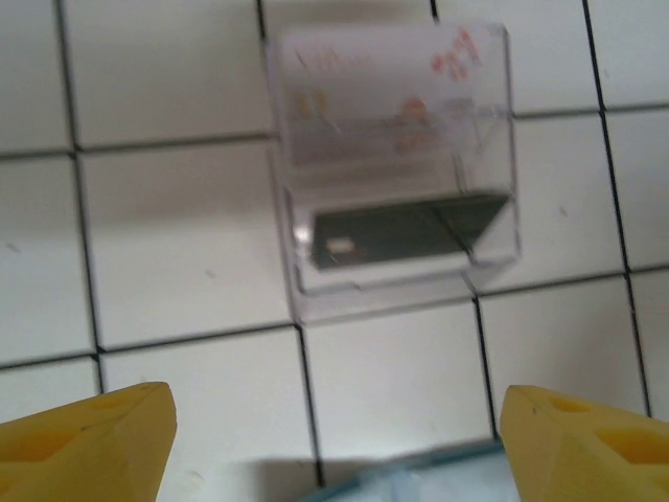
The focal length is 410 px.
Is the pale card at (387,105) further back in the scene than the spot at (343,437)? nope
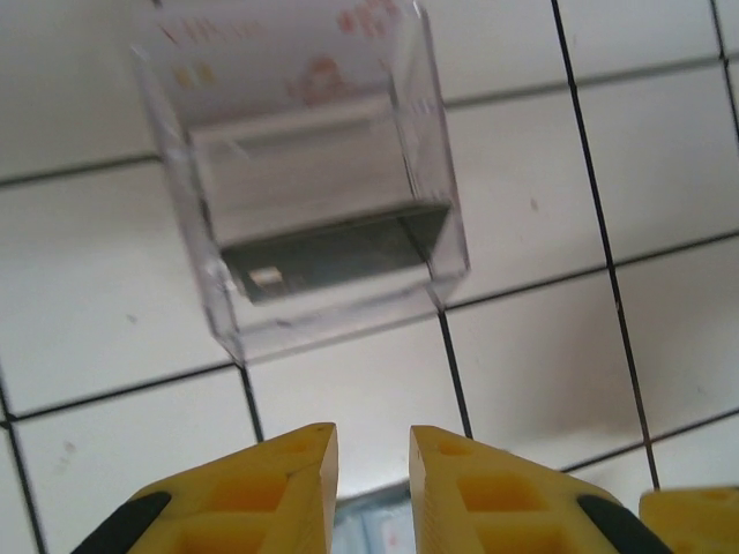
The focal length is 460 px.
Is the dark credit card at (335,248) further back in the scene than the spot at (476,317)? nope
